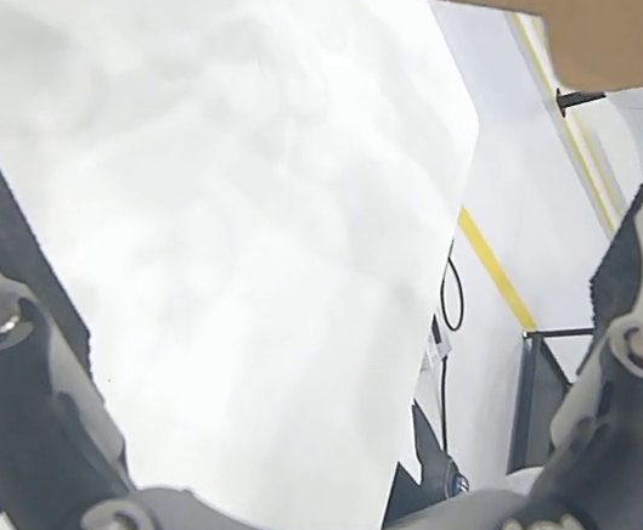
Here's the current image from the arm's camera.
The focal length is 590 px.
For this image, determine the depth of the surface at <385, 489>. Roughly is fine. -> 47 centimeters
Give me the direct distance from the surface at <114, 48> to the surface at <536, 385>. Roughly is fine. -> 215 centimeters
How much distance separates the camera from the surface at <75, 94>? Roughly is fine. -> 28 centimeters
